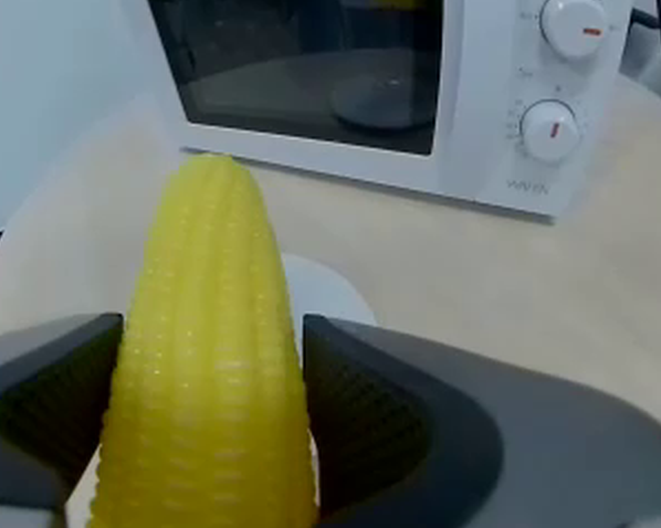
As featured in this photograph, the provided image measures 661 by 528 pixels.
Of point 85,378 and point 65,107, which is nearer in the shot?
point 85,378

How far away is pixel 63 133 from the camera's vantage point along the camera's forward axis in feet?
3.132

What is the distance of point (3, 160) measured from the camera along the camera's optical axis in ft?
2.993

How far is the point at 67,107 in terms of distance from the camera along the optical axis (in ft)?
2.903

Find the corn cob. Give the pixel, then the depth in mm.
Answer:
[206,266], 83 mm

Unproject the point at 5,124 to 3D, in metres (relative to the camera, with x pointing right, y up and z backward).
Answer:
(-1.256, 0.475, -0.811)

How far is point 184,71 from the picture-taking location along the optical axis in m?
0.282

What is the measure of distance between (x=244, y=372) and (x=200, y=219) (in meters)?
0.043

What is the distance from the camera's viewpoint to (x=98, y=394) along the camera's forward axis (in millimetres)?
73

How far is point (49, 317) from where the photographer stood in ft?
0.804

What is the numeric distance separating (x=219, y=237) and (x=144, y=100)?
611 millimetres

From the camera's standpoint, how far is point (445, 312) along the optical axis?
264mm

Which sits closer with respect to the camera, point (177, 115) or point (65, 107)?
point (177, 115)

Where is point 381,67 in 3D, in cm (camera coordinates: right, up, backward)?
(4.7, 14.4, -23.2)

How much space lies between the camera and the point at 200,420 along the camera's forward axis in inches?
2.76

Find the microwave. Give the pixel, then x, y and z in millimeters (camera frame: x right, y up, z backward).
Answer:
(392, 36), at (54, 156, -209)

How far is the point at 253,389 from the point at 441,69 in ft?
0.771

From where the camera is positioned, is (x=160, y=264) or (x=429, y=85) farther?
(x=429, y=85)

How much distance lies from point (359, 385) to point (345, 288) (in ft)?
0.606
